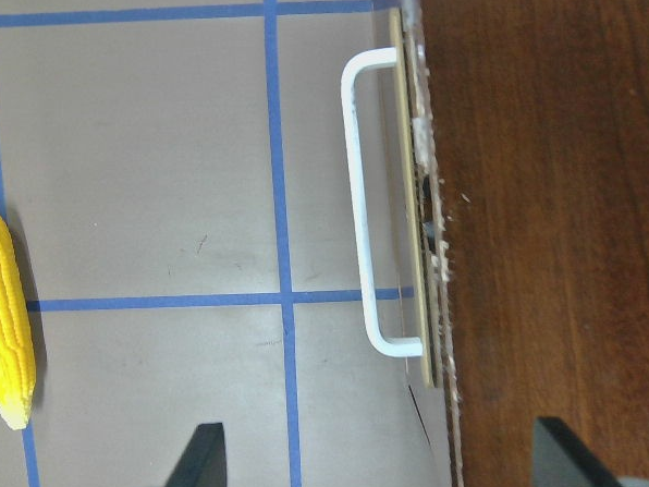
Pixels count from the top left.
Farther one, pixel (267, 409) or pixel (600, 312)?
Answer:
pixel (267, 409)
How far would I have to move to get from pixel (166, 412) to pixel (645, 360) in a straight line, in mm? Number only.
Answer:
386
Identify the one closer to the camera: pixel (334, 208) or pixel (645, 360).
Answer:
pixel (645, 360)
